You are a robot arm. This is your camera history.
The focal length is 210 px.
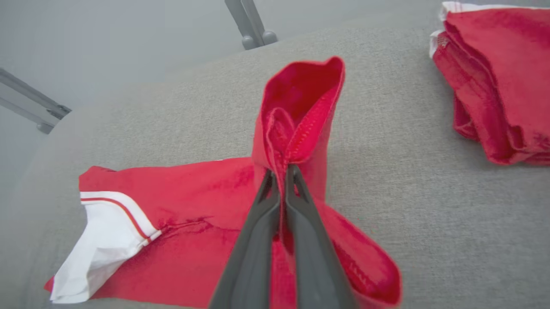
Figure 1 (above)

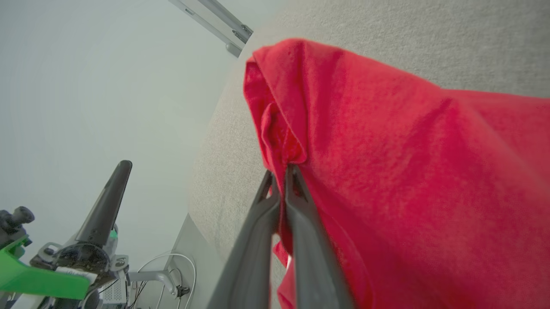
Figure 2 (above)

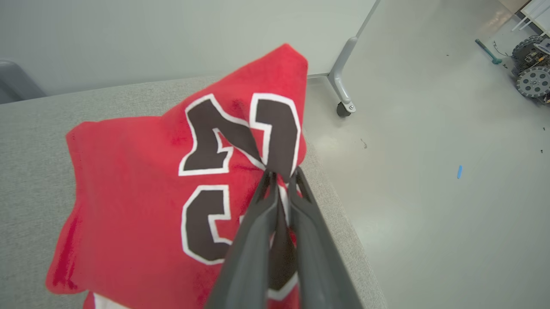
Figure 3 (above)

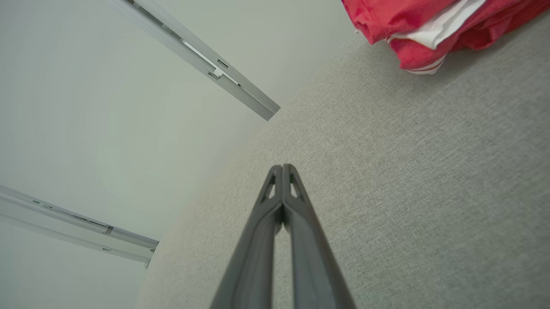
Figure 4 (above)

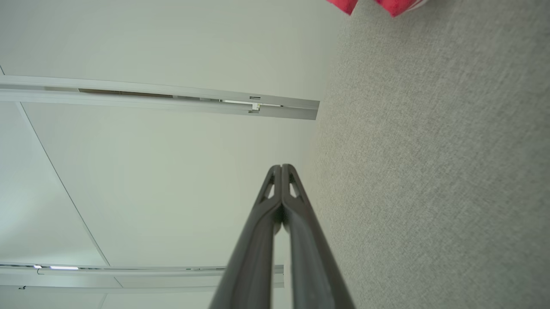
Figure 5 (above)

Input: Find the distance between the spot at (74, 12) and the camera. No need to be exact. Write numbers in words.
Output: fifty-three centimetres
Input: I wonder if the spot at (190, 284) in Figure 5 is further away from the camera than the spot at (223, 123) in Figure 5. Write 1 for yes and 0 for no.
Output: 1
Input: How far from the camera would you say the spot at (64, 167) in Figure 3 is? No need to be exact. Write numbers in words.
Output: twenty-three centimetres
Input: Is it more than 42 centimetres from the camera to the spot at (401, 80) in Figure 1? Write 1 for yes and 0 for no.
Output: 0
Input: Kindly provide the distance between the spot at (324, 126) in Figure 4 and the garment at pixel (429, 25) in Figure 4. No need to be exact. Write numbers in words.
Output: fourteen centimetres
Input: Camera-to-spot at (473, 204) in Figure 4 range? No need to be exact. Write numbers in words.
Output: twelve centimetres
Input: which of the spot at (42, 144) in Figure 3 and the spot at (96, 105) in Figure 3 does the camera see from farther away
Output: the spot at (96, 105) in Figure 3
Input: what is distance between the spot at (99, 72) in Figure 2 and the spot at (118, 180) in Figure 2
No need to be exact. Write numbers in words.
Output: seventy-nine centimetres
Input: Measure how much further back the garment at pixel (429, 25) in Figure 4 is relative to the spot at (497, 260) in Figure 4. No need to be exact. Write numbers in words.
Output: five centimetres
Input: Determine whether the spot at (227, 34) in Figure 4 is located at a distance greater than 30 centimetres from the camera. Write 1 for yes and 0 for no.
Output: 1
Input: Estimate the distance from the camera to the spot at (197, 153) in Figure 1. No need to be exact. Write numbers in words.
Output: twenty-seven centimetres
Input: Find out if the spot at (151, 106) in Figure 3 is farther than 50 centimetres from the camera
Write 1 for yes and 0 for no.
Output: 0
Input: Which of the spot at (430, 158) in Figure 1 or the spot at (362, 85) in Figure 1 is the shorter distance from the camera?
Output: the spot at (430, 158) in Figure 1
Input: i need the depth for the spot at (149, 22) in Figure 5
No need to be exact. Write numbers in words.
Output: fifty-six centimetres
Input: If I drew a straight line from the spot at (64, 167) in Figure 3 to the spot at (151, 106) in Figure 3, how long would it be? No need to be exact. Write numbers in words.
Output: twelve centimetres
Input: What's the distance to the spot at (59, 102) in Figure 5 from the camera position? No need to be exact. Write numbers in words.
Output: sixty-six centimetres
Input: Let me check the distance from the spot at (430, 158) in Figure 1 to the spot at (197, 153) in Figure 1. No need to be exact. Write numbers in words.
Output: twenty-five centimetres
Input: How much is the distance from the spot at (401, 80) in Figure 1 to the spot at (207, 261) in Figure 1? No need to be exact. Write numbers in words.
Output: twenty-eight centimetres
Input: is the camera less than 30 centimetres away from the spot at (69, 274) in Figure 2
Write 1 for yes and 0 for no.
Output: 1
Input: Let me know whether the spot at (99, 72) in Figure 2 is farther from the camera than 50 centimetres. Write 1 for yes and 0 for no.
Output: 1
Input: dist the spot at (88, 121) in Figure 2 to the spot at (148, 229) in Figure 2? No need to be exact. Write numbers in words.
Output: fifty-two centimetres
